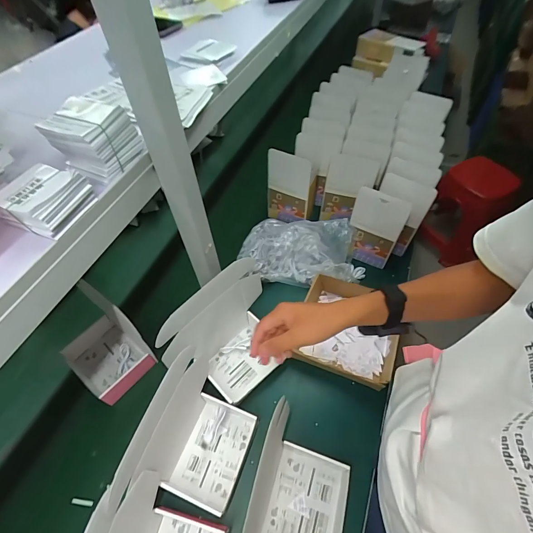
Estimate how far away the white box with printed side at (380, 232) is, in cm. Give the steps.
Edges: (387, 194), (361, 262)
True size ≈ 17.7 cm
Size in pixels = √((387 - 361)² + (262 - 194)²) = 73 px
Focal length ≈ 320 px
Depth = focal length × true size / size in pixels = 320 × 17.7 / 73 = 77.6 cm
